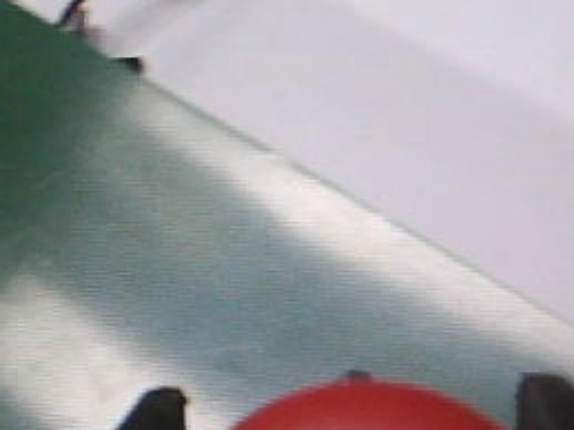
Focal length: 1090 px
Input: Which is at a greater distance from the camera, pixel (169, 100) or pixel (564, 103)? Answer in JSON.
Output: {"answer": "pixel (564, 103)"}
Input: is pixel (546, 29) nearer to camera compared to pixel (446, 278)
Answer in JSON.
Output: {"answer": false}
Input: Ranking pixel (413, 16) and pixel (431, 267) by distance from the camera, which comes out farther? Answer in JSON.
Output: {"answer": "pixel (413, 16)"}
Input: In this picture, how far from the camera is pixel (572, 18) (cm)? Answer in JSON.
Output: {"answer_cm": 32.8}
